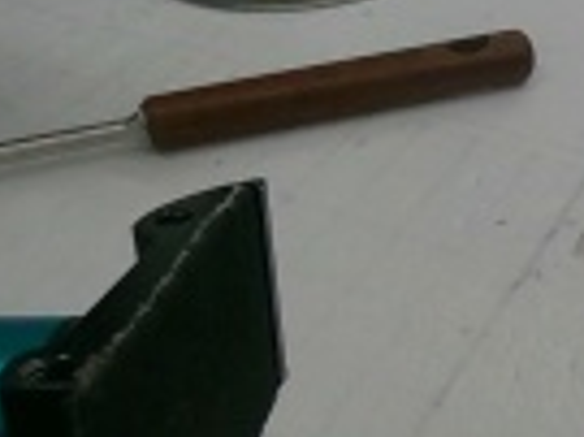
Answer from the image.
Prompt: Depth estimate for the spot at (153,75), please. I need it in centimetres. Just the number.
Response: 35.5

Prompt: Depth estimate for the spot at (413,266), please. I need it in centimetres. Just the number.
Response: 25.5

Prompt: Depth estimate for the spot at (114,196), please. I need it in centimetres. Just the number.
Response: 30.3

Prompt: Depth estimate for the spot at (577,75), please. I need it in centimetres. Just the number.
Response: 30.9

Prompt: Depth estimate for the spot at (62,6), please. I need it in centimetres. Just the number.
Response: 40.8

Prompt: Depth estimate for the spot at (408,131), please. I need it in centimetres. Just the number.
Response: 30.1

